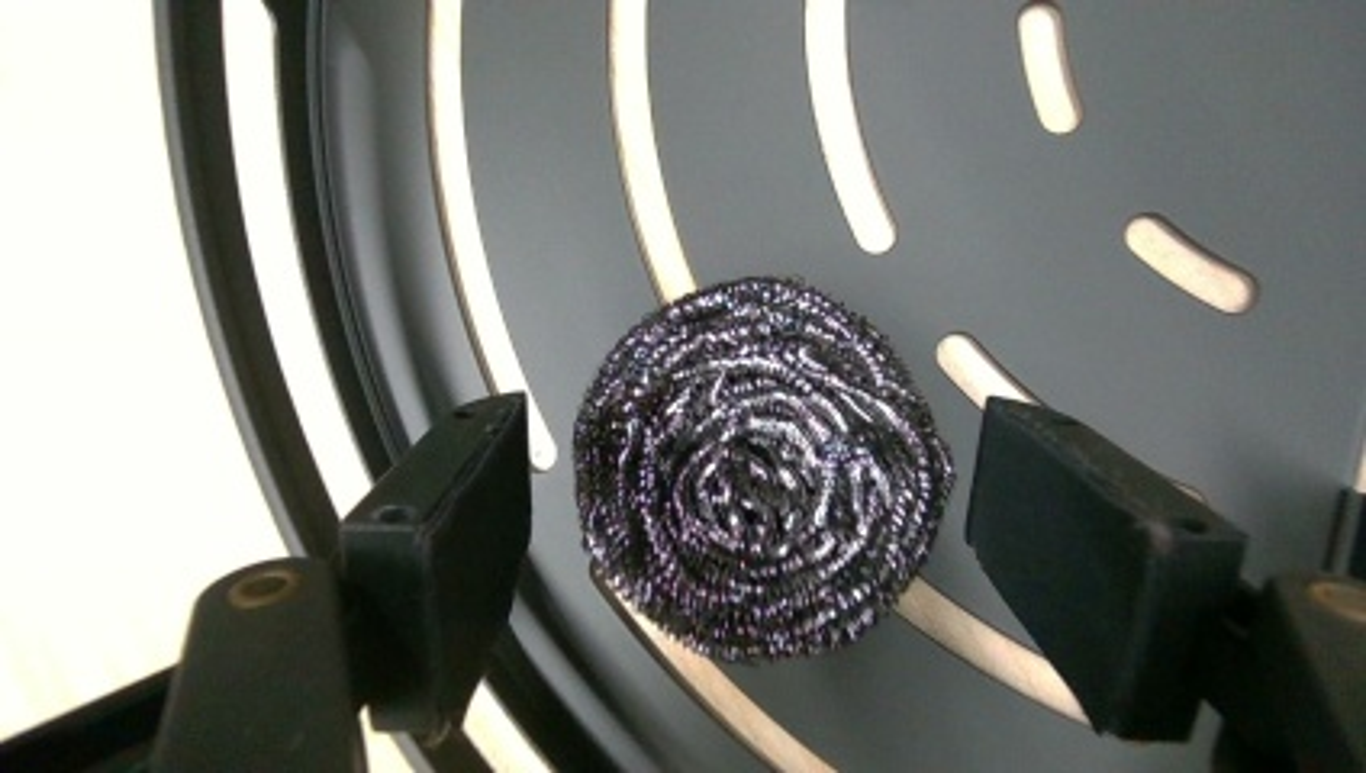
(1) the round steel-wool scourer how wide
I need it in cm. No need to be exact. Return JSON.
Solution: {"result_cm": 6}
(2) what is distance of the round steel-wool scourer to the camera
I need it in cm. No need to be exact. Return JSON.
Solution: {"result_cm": 10}
